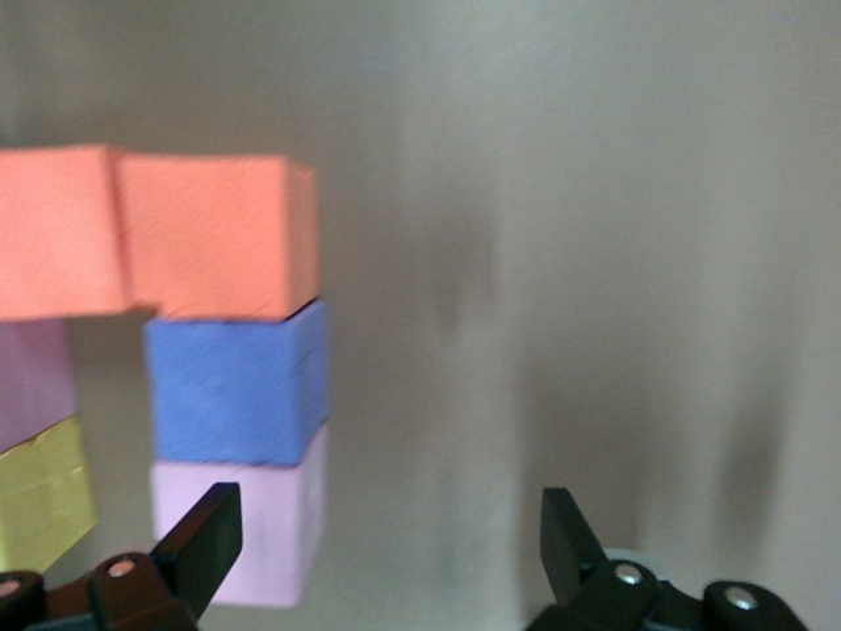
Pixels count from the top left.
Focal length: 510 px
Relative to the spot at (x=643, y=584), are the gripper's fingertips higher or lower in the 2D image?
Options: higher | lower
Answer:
higher
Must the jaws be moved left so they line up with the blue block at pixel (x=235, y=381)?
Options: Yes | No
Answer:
Yes
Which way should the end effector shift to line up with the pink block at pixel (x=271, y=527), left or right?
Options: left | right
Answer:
left
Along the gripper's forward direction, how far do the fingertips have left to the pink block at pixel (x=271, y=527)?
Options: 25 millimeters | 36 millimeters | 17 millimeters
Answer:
36 millimeters
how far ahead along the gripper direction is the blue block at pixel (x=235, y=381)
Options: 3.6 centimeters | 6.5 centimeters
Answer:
3.6 centimeters
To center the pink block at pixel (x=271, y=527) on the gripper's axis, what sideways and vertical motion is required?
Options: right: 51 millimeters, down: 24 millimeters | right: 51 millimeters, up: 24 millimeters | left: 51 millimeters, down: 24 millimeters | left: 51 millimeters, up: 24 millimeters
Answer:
left: 51 millimeters, down: 24 millimeters
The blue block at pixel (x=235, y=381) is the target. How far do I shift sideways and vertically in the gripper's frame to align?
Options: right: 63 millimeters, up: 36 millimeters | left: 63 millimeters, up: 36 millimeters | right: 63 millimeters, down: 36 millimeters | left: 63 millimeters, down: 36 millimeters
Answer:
left: 63 millimeters, up: 36 millimeters
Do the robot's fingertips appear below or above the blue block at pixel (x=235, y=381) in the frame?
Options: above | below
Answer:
below
